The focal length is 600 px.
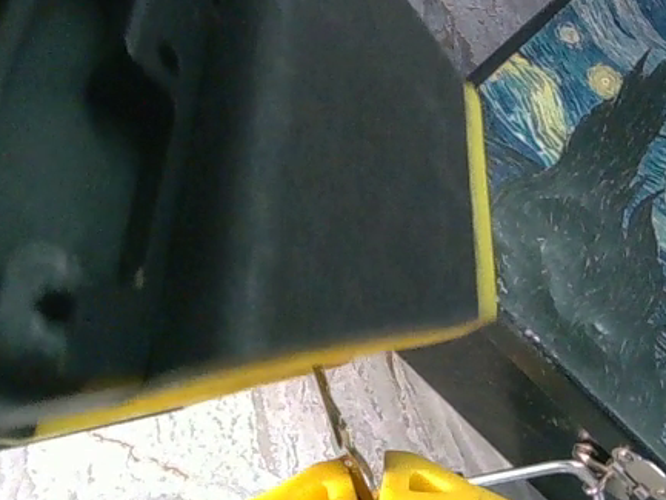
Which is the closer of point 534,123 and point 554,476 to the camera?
point 534,123

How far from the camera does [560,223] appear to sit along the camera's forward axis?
18.5 cm

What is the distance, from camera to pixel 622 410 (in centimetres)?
16.7

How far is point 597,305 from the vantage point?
17.8cm

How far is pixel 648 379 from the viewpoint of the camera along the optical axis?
17.3 centimetres

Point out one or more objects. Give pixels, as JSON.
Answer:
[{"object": "key", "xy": [329, 411]}]

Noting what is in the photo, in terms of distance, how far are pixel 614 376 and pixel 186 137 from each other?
15.7 centimetres

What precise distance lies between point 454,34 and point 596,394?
21.5 centimetres

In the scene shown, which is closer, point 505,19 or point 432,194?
point 432,194

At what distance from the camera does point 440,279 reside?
0.064 m

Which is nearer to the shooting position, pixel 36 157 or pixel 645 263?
pixel 36 157

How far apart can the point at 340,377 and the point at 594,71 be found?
0.149 metres

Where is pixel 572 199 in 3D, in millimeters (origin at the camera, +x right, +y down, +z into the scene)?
(77, -16, 190)

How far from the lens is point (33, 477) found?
0.662 ft

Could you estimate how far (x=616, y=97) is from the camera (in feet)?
0.689

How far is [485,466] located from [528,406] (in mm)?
56

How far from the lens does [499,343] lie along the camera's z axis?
180 millimetres

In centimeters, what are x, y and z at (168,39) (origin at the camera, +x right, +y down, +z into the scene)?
(-1.5, -1.9, 5.4)
